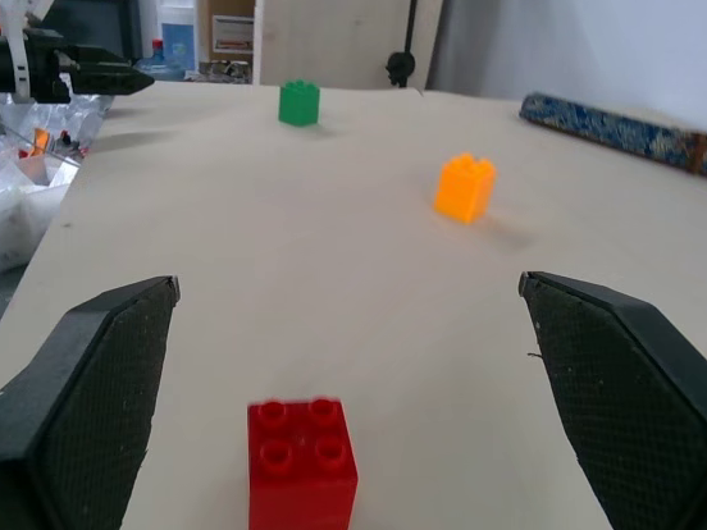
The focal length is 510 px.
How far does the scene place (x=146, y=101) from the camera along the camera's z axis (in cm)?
55.6

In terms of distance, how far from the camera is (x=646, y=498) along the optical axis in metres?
0.069

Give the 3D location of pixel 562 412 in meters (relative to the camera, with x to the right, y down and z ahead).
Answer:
(0.037, 0.026, 0.091)

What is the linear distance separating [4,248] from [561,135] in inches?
49.60

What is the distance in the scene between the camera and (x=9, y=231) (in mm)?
1194

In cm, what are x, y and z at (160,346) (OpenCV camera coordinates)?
(-3.6, 1.5, 9.4)

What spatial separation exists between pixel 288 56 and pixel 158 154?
76.7cm

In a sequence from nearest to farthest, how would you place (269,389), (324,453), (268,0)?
(324,453) → (269,389) → (268,0)

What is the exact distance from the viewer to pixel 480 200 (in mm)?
393

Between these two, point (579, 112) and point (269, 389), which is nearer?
point (269, 389)

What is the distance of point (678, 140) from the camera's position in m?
0.587

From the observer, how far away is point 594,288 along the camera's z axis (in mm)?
87

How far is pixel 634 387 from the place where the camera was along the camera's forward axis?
71 mm

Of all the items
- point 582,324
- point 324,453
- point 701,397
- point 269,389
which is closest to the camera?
point 701,397

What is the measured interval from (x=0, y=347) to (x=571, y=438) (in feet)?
0.792

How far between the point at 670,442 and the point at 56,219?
0.350m

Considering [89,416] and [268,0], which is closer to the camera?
[89,416]

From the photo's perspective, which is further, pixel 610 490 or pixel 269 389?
pixel 269 389

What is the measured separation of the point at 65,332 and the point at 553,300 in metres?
0.081

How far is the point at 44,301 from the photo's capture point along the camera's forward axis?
255mm

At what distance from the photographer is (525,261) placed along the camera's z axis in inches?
13.77

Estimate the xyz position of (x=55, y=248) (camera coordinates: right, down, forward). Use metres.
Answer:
(-0.178, -0.010, 0.293)

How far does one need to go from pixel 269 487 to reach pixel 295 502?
0.037ft
